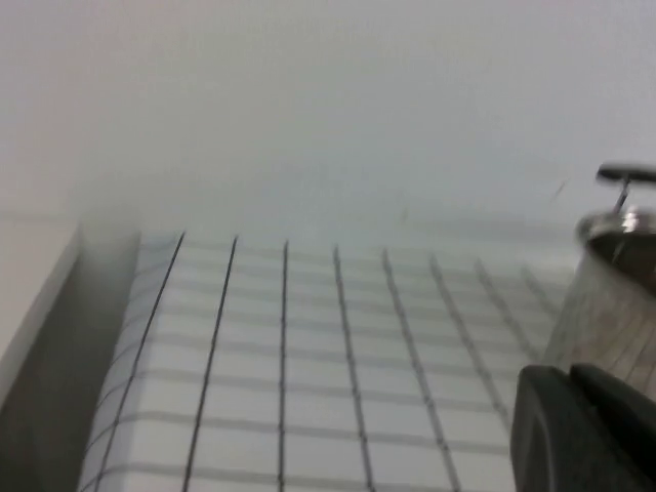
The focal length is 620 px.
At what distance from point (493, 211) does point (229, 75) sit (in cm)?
28.5

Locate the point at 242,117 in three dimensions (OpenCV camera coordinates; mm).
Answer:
(-72, -120, 542)

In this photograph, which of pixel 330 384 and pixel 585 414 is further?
pixel 330 384

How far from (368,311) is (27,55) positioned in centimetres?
34.3

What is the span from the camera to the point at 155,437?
1.159 ft

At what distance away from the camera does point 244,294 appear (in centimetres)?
50.3

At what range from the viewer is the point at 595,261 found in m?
0.355

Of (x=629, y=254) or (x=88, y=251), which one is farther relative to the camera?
(x=88, y=251)

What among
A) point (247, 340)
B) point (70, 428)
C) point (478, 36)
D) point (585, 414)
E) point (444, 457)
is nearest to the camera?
point (585, 414)

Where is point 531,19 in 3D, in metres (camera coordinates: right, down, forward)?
(0.176, -0.200, 0.531)

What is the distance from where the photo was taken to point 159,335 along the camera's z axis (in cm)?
43.7

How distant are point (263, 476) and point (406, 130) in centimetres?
34.1

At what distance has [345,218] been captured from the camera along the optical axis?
598 millimetres

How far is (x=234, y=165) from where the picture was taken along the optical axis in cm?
56.2

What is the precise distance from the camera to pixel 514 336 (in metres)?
0.515

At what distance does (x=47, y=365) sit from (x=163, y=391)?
0.315m

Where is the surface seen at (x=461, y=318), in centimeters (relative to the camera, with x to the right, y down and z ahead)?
(11.7, 5.4, 52.6)

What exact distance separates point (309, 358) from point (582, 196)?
348mm

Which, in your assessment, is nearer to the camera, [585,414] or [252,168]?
[585,414]

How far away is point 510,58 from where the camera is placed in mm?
544

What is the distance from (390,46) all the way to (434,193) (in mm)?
145

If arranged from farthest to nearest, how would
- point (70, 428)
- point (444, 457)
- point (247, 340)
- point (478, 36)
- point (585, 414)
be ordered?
1. point (70, 428)
2. point (478, 36)
3. point (247, 340)
4. point (444, 457)
5. point (585, 414)

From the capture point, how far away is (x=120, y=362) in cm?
42.3
